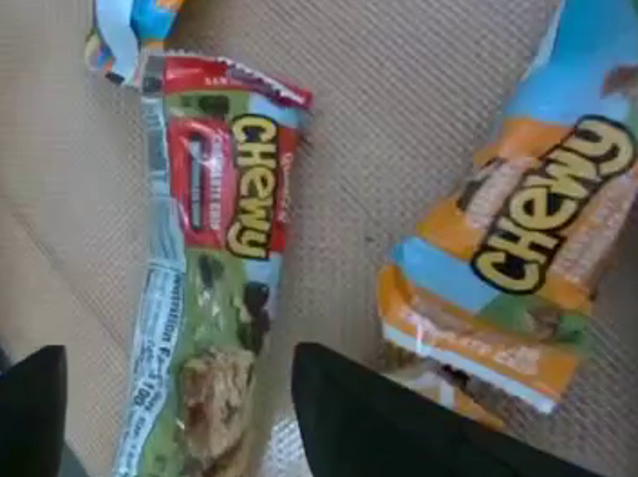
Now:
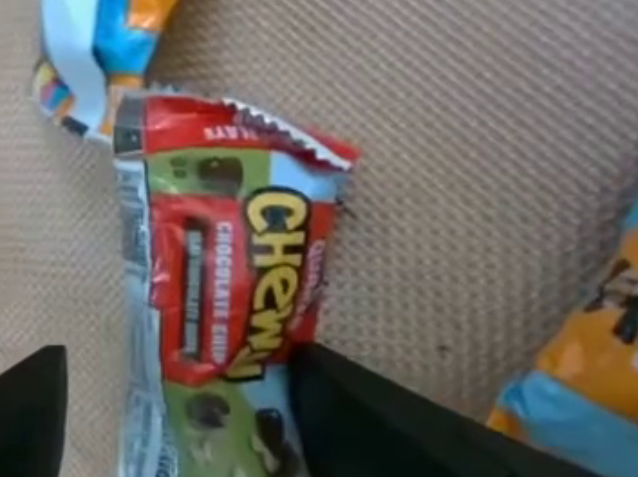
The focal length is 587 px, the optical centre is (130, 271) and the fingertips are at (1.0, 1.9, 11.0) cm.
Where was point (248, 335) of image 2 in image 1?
[238, 213]
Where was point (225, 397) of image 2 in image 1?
[221, 260]
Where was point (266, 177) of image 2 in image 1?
[246, 108]
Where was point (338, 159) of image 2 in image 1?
[297, 97]
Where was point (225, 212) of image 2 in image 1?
[217, 129]
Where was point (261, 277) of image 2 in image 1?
[245, 172]
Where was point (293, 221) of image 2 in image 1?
[266, 136]
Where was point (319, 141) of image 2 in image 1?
[284, 85]
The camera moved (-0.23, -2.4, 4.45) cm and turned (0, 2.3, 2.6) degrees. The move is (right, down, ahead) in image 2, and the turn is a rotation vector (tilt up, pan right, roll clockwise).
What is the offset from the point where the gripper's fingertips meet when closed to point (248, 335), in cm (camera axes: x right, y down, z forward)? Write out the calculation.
In image 1: (238, 213)
Lens distortion: small
With the camera's turn undone = (238, 213) rotated by (0, -2.3, -2.6) degrees = (211, 209)
Parallax in y = 209 - 335 = -126 px
Pixels from centre = 209 - 271 = -62 px
Depth = (focal length * move down - pixels from centre * move ahead) / parallax = (587 * (-2.4) - (-62) * 4.45) / (-126) = (-1408.8 - (-275.9)) / (-126) = -1132.9 / (-126) = 9.0 cm
Right of the camera = (x - centre x) * depth / focal length = (248 - 130) * 9.0 / 587 = 1.8 cm
Down from the camera = (y - centre y) * depth / focal length = (335 - 271) * 9.0 / 587 = 1.0 cm
Offset = (right, down, depth) - fingertips = (1.8, 1.0, 9.0) - (1.0, 1.9, 11.0) = (0.8, -0.9, -2.0) cm
Between the fingers? maybe
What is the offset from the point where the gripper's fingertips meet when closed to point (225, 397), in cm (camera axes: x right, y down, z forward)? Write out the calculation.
In image 1: (221, 260)
Lens distortion: small
With the camera's turn undone = (221, 260) rotated by (0, -2.3, -2.6) degrees = (196, 256)
Parallax in y = 256 - 397 = -141 px
Pixels from centre = 256 - 271 = -15 px
Depth = (focal length * move down - pixels from centre * move ahead) / parallax = (587 * (-2.4) - (-15) * 4.45) / (-141) = (-1408.8 - (-66.75)) / (-141) = -1342.05 / (-141) = 9.5 cm
Right of the camera = (x - centre x) * depth / focal length = (225 - 130) * 9.5 / 587 = 1.5 cm
Down from the camera = (y - centre y) * depth / focal length = (397 - 271) * 9.5 / 587 = 2.0 cm
Offset = (right, down, depth) - fingertips = (1.5, 2.0, 9.5) - (1.0, 1.9, 11.0) = (0.5, 0.1, -1.5) cm
Between the fingers? yes
